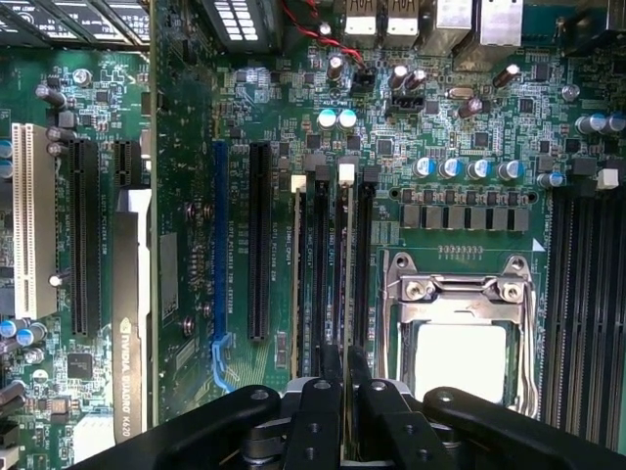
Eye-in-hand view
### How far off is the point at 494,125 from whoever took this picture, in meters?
Around 0.181 m

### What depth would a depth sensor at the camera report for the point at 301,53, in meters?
Around 0.178 m

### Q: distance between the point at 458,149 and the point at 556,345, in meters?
Around 0.107 m

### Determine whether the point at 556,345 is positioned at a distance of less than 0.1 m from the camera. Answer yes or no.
No

